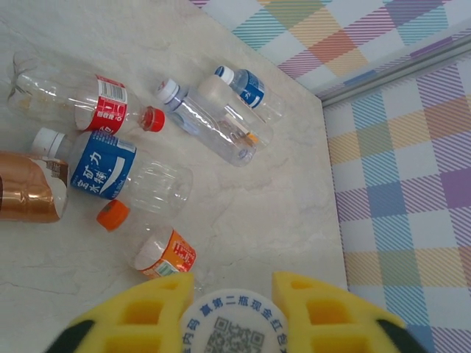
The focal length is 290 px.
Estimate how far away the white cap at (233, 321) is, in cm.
6.2
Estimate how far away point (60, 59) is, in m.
0.327
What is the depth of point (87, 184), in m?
0.282
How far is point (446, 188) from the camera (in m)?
0.685
